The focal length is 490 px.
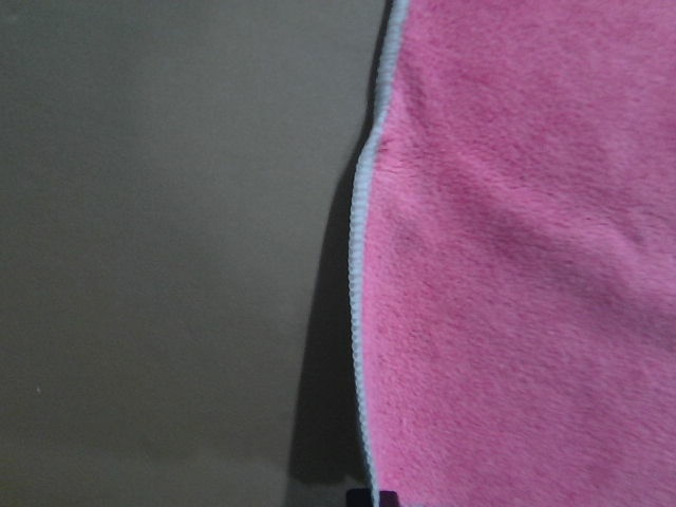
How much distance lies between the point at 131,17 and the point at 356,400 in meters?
0.158

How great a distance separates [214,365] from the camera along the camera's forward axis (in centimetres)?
17.4

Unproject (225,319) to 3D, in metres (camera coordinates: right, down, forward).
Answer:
(-0.040, 0.022, 0.175)

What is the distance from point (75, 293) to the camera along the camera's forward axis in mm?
168

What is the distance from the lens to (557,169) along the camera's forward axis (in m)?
0.192

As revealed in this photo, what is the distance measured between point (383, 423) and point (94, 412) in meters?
0.101

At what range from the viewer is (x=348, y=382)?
180mm

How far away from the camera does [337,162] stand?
0.598 feet

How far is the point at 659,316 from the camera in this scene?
19.5cm

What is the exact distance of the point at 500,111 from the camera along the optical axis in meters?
0.189

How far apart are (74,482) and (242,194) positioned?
113 mm

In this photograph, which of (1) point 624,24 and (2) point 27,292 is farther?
(1) point 624,24

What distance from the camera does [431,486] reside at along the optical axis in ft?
0.593

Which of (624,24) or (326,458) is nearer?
(326,458)

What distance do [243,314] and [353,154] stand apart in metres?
0.071

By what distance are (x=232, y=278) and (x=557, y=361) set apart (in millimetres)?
127

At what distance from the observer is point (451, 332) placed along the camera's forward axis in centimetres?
18.3

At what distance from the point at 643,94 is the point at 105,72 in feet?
0.681

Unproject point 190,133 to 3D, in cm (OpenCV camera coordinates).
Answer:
(-5.3, -4.4, 17.5)

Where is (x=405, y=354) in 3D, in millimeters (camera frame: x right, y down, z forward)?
(24, 36, 181)
